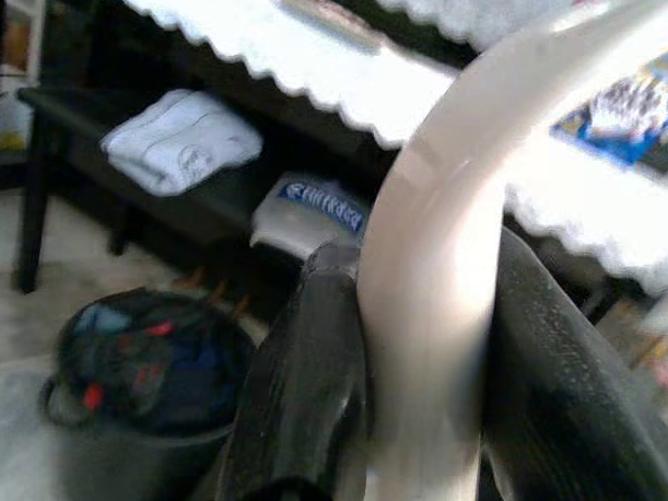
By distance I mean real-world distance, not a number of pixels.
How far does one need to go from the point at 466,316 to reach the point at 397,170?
0.075 feet

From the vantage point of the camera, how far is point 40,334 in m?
0.85

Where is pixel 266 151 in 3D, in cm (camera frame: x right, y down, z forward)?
(-12.4, -18.2, 81.5)

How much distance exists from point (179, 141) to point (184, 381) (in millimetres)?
356

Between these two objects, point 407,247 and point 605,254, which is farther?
point 605,254

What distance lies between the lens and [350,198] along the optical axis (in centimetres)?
75.6

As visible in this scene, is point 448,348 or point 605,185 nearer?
point 448,348

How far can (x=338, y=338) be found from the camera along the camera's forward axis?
6.0cm

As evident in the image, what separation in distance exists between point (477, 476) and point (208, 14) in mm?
730

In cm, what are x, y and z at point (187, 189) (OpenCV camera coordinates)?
(-22.5, -9.4, 68.4)

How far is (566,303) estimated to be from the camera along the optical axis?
63mm

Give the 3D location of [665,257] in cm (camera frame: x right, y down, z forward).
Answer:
(42.7, 0.9, 56.5)

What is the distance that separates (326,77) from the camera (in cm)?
63.9

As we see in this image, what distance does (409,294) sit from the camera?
0.06 meters

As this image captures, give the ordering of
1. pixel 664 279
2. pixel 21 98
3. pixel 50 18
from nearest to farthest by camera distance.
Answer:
pixel 664 279
pixel 21 98
pixel 50 18

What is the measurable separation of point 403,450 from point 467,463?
11 millimetres

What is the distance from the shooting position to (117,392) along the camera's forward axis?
0.57 metres

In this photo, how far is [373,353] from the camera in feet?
0.22

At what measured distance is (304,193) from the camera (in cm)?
71.9

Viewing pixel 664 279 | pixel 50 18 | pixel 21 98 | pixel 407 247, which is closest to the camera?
pixel 407 247

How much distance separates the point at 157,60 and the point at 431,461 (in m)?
0.94

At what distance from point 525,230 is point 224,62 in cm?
50.9
